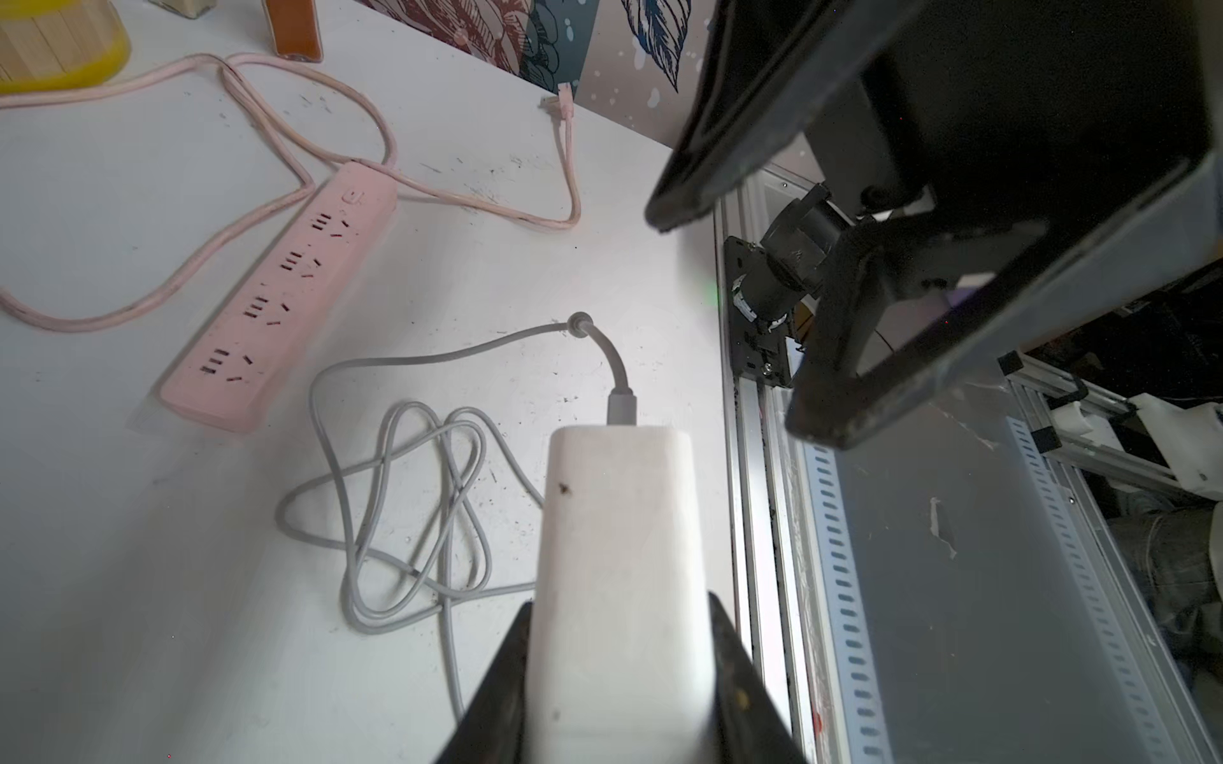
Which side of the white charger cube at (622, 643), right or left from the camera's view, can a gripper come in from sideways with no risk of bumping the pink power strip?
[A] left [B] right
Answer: [B] right
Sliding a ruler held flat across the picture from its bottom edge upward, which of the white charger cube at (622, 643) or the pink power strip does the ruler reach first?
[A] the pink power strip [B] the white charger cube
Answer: [B] the white charger cube
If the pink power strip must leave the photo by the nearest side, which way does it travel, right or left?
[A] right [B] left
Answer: [B] left
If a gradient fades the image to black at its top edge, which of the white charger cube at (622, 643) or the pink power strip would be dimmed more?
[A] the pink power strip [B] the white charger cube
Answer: [A] the pink power strip
